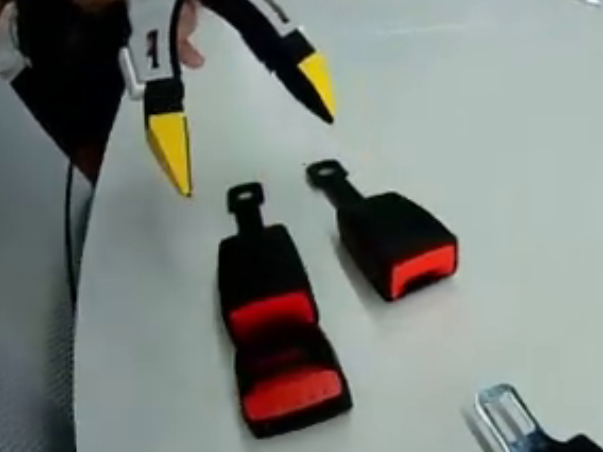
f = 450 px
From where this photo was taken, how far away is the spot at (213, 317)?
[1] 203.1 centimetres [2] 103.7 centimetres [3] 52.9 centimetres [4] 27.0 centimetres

4

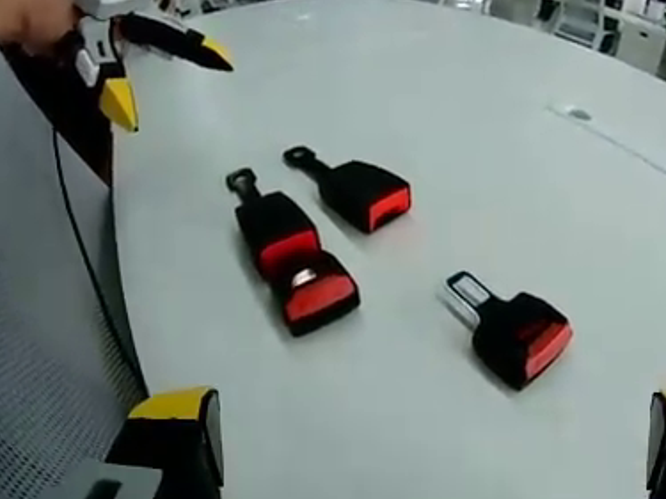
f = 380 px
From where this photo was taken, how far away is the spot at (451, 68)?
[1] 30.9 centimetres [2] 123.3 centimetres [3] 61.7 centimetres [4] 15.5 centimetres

3

